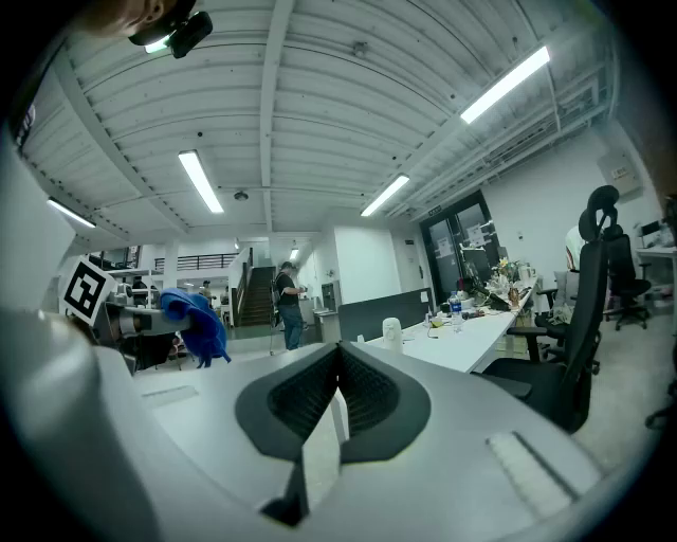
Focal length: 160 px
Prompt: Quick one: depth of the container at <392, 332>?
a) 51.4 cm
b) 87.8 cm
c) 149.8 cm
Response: a

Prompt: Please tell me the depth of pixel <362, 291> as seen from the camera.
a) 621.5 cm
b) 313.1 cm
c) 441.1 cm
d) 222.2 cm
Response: b

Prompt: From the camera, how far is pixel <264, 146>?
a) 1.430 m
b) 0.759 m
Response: a

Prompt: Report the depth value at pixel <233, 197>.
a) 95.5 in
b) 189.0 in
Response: a

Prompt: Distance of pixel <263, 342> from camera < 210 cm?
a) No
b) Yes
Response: a

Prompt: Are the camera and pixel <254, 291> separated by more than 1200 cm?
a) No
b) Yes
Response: a

